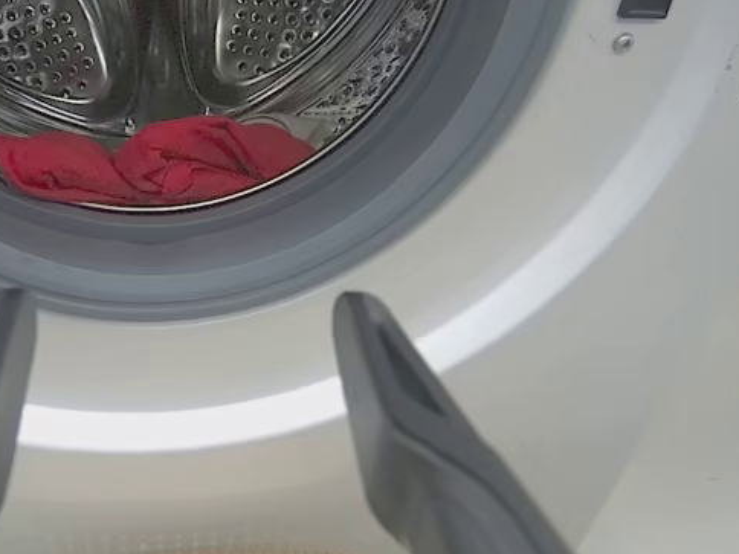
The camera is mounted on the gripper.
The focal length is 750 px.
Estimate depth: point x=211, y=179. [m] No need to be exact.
0.39 m, roughly.
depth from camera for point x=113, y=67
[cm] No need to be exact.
Close to 59 cm.
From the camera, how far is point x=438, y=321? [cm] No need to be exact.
Maybe 39 cm.
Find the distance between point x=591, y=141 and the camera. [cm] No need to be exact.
Point x=591, y=141 sits about 34 cm away.
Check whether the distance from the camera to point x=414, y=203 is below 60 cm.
Yes.
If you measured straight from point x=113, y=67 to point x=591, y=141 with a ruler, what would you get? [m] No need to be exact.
That's roughly 0.41 m.
